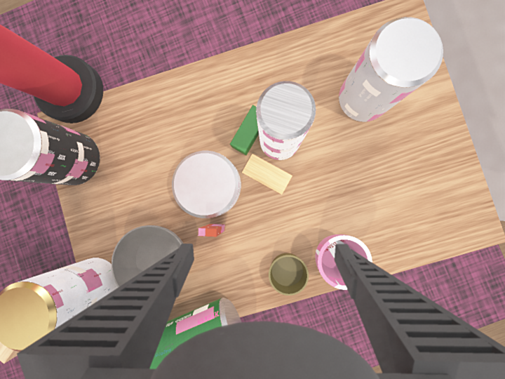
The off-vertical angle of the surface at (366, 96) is 0°.
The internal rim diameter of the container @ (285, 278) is 45 mm.
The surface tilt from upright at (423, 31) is 90°.
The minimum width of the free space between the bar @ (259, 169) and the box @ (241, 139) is 6 mm.
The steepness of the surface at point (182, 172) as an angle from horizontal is 0°.
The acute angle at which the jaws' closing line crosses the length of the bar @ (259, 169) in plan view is 29°.
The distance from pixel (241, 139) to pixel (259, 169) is 48 mm.
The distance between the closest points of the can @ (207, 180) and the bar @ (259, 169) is 5 mm.
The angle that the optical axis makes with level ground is 86°.
